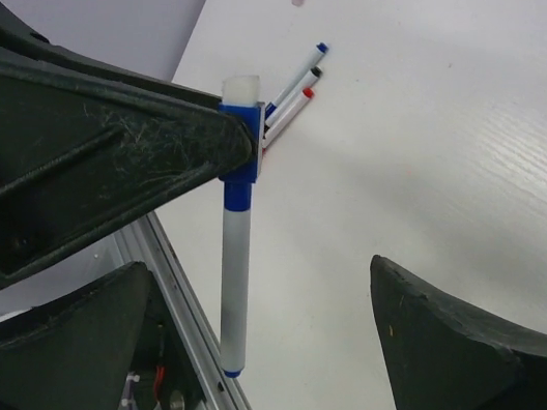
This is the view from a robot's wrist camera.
From where the picture was taken, the spot at pixel x=289, y=264 is about 34.8 centimeters away.
The spot at pixel x=260, y=266 appears at a camera distance of 37.7 centimeters.
The z-distance from the camera to the spot at pixel x=30, y=88 is 11.2 centimeters.
From the viewpoint of this photo, the spot at pixel x=132, y=239 is 60.1 centimeters away.
Of the spot at pixel x=390, y=213 and the spot at pixel x=249, y=143, the camera is farther from the spot at pixel x=390, y=213.
The vector from the spot at pixel x=249, y=143 to the spot at pixel x=260, y=266 has a length of 26.9 centimeters.
Measured from the camera, the spot at pixel x=202, y=247 is 45.8 centimeters away.
